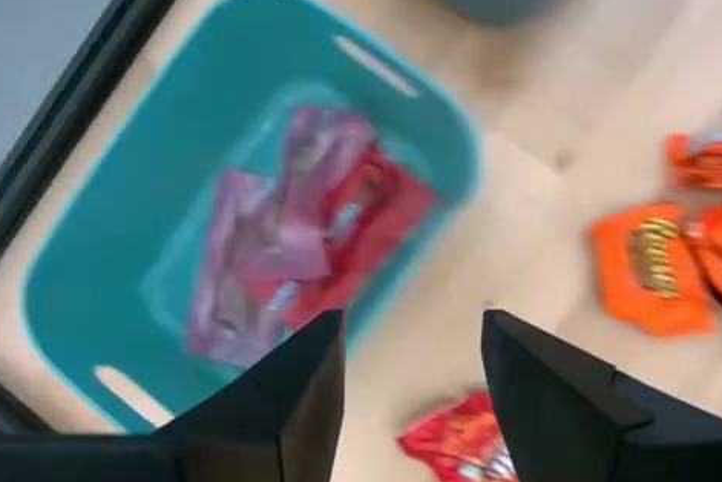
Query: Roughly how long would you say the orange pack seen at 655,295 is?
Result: 2.7in
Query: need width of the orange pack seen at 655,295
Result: 1.9in
